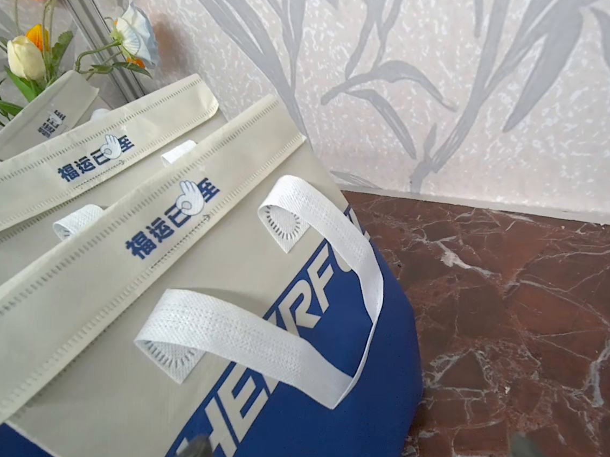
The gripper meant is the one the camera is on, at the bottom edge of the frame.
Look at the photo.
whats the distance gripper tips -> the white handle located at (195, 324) around 4.2 in
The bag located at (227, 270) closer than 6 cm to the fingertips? no
